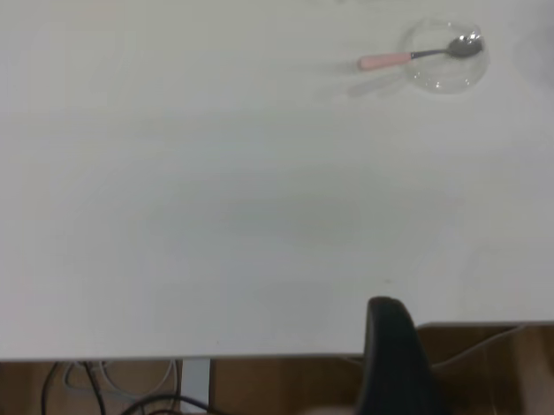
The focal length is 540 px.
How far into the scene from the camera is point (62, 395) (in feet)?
3.973

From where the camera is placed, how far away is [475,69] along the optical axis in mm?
547

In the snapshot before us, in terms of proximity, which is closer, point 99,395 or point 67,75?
point 67,75

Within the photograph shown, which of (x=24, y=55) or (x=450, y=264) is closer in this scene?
(x=450, y=264)

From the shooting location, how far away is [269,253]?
48.4 cm

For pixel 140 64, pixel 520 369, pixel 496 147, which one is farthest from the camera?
pixel 520 369

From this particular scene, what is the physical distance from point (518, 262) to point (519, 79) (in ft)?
0.626

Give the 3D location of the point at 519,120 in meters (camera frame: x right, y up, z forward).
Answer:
(0.234, 0.084, 0.524)

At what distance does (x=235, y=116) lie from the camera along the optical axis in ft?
1.769

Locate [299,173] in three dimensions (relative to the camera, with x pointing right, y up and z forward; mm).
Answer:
(22, 32, 513)

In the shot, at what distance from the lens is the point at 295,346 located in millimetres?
453

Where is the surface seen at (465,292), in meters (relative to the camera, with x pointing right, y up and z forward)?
(0.161, -0.073, 0.464)

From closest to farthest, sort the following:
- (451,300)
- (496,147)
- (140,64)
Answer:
(451,300), (496,147), (140,64)

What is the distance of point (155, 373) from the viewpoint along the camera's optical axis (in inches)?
47.24

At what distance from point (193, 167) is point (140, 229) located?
7.7cm

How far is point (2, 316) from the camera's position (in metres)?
0.471

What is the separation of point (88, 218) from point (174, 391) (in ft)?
2.576

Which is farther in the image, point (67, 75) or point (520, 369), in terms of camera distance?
point (520, 369)

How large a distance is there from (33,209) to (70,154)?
63 millimetres

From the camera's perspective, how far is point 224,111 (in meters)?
0.542

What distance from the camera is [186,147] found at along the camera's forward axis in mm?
528

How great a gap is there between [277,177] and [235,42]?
0.534ft

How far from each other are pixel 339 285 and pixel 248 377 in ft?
2.506
